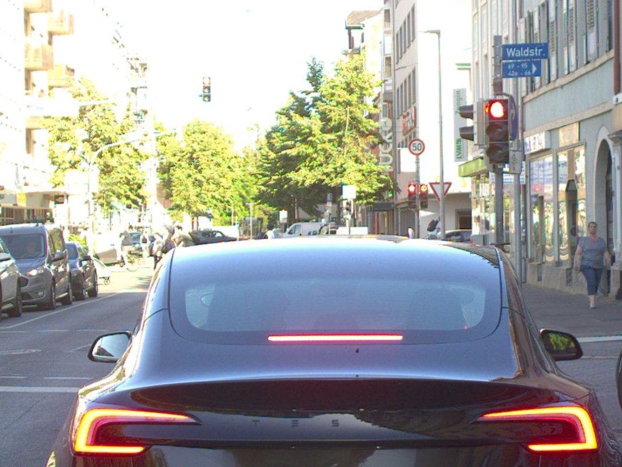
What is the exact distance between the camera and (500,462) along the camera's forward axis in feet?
18.7

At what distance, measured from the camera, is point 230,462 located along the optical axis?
5.80 metres

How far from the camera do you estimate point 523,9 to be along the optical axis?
59.1m

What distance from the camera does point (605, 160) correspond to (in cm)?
4381

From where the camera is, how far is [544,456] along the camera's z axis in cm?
570

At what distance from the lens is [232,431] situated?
223 inches

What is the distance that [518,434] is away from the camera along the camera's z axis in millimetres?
5846

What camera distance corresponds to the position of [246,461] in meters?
5.70

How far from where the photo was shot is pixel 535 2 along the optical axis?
56494 millimetres
